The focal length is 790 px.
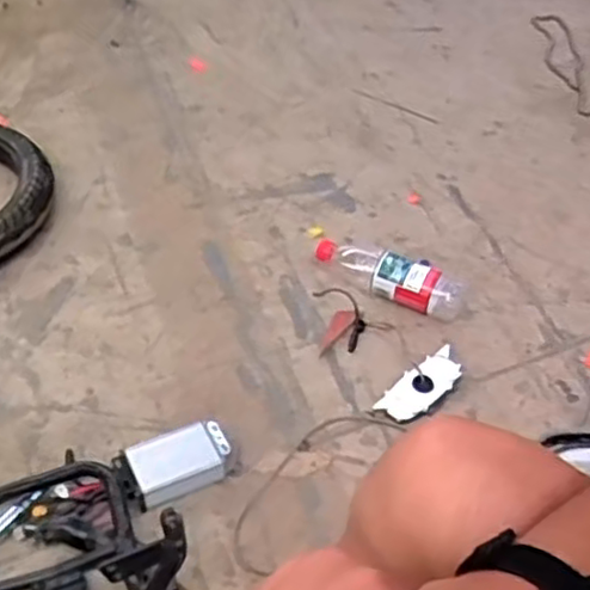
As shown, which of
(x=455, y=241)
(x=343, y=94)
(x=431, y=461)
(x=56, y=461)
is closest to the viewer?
(x=431, y=461)

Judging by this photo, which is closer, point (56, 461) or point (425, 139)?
point (56, 461)

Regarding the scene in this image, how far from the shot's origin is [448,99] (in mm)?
1545

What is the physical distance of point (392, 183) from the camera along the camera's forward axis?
1.332 meters

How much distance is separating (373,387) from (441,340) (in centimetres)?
13.1

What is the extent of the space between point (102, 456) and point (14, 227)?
395mm

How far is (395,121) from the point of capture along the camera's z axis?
1483 millimetres

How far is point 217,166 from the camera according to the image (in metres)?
1.352

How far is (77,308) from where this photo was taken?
3.660 ft

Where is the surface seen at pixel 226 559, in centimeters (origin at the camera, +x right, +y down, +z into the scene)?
(-7.5, 28.9, 85.3)

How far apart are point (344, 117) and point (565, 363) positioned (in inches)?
25.81

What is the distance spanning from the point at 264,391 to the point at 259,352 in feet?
0.206

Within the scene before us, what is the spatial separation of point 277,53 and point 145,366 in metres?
0.853

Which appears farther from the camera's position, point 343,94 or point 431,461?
point 343,94

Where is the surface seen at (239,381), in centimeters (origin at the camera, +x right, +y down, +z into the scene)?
(-7.2, 11.3, 102.9)

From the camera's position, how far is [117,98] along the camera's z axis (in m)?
1.488

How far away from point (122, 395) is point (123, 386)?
0.051 ft

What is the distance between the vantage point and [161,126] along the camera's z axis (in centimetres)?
142.7

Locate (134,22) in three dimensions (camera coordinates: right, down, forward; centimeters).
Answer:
(-33.1, -56.4, 168.9)

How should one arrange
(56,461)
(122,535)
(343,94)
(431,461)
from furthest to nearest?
1. (343,94)
2. (56,461)
3. (122,535)
4. (431,461)

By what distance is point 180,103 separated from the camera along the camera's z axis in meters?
1.468

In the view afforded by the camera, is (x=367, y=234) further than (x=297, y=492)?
Yes

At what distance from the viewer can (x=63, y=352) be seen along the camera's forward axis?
1052 mm
